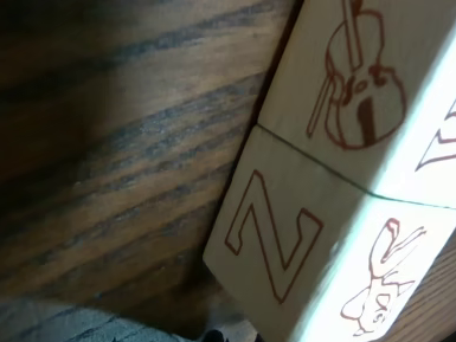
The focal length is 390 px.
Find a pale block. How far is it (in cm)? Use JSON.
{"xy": [322, 250], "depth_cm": 5.5}
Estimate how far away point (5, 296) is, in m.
0.06
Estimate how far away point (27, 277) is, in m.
0.06
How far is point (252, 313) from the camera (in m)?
0.07
